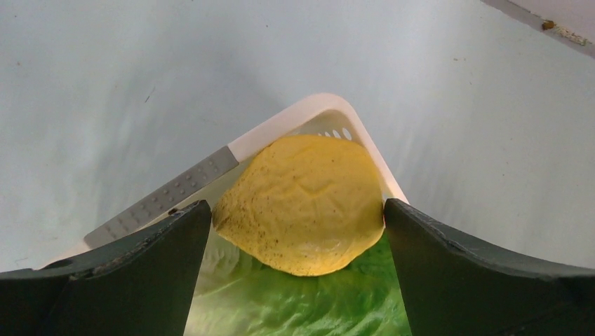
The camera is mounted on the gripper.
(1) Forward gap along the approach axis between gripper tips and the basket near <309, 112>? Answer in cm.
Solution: ~3.9 centimeters
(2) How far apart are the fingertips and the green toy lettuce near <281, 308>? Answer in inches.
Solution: ~2.0 inches
